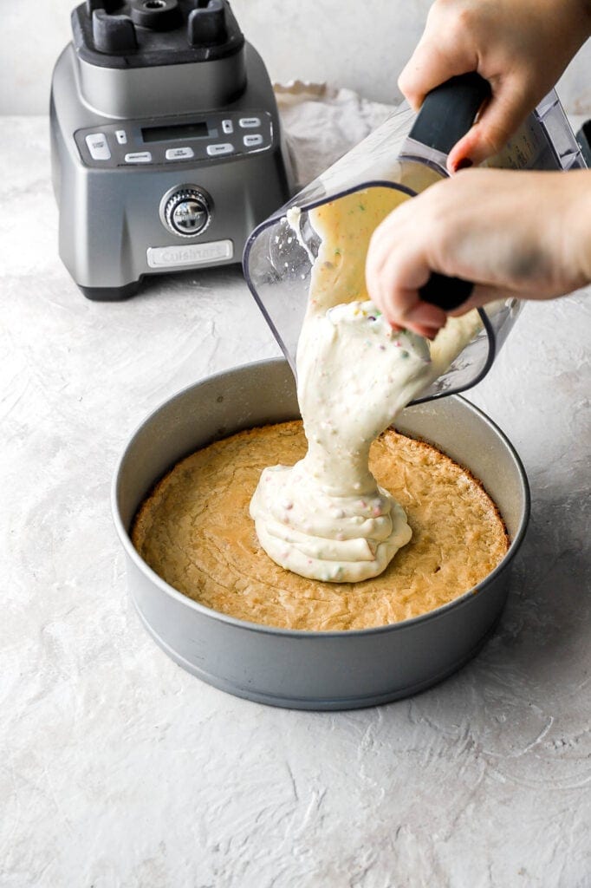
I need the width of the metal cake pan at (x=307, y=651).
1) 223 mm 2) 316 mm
1
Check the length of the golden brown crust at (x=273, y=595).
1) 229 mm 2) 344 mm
1
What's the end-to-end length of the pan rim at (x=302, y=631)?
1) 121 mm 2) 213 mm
2
